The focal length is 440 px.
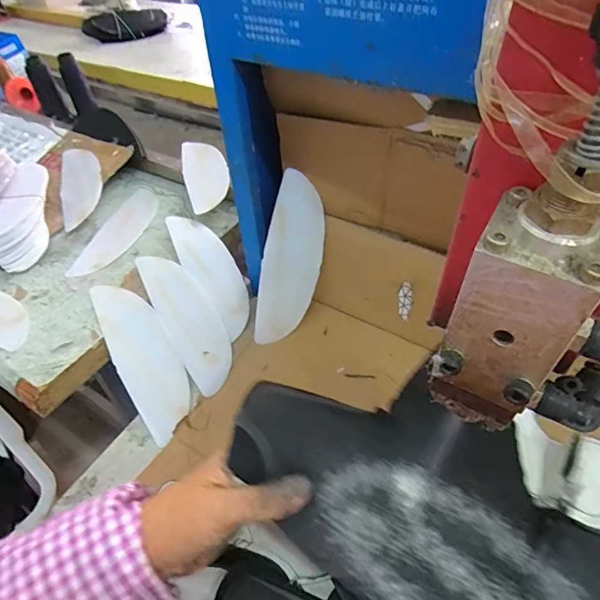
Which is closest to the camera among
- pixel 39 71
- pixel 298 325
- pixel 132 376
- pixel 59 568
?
pixel 59 568

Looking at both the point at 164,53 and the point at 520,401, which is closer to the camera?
the point at 520,401

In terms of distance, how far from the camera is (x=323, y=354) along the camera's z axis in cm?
58.4

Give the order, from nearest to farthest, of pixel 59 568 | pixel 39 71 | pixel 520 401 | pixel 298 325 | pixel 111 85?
pixel 520 401 → pixel 59 568 → pixel 298 325 → pixel 39 71 → pixel 111 85

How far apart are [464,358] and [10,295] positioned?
2.084ft

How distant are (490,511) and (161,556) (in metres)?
0.204

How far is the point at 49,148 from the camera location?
0.853 m

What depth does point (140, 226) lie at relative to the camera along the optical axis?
700 millimetres

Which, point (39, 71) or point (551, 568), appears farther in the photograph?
point (39, 71)

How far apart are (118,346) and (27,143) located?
0.549m

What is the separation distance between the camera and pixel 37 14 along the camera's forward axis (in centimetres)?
110.8

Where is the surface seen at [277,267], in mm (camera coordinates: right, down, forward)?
(-28, -42, 564)

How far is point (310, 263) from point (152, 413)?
0.264 meters

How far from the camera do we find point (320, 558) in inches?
10.58

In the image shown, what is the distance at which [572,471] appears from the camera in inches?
11.29

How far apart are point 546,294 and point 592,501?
0.736 ft

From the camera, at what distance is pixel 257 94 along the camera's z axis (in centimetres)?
45.3

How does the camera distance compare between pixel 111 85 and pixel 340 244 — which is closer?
pixel 340 244

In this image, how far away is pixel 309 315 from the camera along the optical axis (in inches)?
23.75

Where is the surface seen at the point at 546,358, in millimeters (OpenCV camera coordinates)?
(76, 18, 137)

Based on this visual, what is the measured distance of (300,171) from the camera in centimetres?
53.6

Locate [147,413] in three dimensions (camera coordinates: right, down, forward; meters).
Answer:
(-0.179, 0.133, 0.523)

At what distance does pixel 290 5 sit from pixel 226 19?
0.230ft
